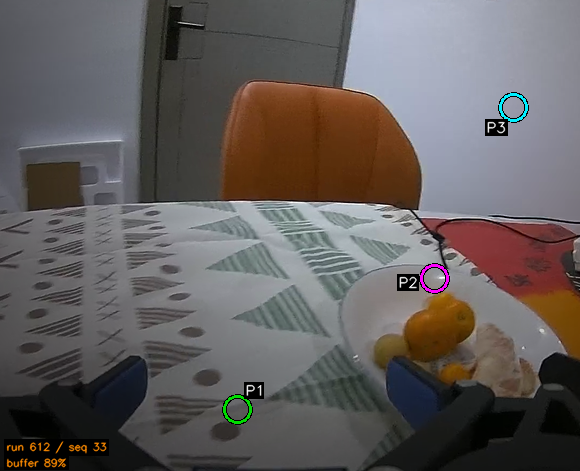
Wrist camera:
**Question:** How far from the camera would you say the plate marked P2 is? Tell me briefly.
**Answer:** 37.1cm.

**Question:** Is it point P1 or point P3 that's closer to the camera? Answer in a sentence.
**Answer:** Point P1 is nearer the lens.

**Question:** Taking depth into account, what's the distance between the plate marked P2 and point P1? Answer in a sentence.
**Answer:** I'd say 23.0cm.

